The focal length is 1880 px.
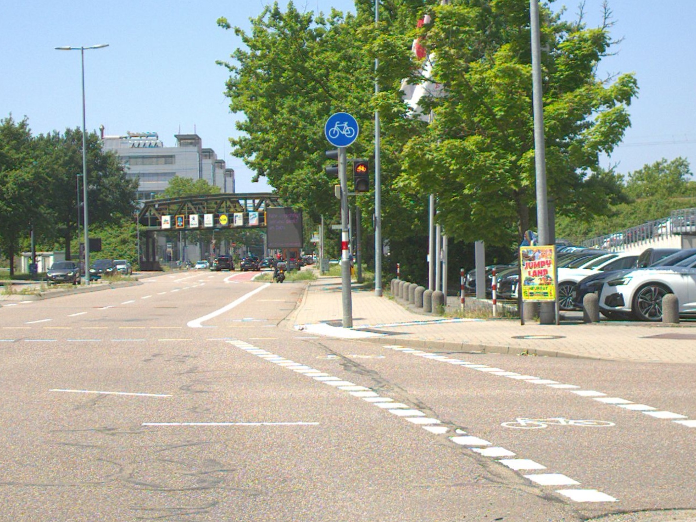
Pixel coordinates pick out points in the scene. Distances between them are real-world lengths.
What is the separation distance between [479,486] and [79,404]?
6561mm

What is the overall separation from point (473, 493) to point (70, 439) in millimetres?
3938

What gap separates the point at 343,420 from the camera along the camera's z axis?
1530 cm

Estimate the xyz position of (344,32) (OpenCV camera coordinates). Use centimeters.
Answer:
(-14, -791, 6560)

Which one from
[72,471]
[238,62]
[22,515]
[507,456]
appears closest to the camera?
[22,515]

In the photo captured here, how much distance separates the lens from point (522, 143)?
34.2 m

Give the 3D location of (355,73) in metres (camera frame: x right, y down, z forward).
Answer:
(0.26, -6.27, 63.35)

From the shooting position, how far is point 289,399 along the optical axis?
17.4 m

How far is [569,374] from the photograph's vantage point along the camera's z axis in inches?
811

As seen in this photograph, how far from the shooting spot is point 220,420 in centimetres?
1528

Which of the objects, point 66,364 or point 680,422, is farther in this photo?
point 66,364

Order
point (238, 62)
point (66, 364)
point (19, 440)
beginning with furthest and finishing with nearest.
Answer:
point (238, 62) → point (66, 364) → point (19, 440)

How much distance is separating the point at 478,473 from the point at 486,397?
5.44 metres

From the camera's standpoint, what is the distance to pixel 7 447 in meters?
13.4

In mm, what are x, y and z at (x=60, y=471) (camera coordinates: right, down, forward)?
(-1845, 1337, 12042)

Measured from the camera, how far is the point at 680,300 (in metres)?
32.5

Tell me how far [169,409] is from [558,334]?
11962mm

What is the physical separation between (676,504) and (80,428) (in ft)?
18.9

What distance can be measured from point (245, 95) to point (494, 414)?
64376mm

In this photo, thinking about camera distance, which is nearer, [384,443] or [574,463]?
[574,463]

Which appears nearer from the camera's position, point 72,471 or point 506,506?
point 506,506

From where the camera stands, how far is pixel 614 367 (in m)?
21.4

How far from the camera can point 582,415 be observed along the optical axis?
15.6 meters
